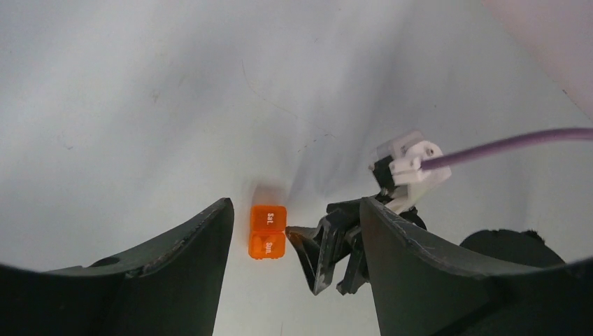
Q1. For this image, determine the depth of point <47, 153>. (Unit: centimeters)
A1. Close to 27.3 cm.

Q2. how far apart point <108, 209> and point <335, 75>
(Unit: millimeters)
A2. About 311 mm.

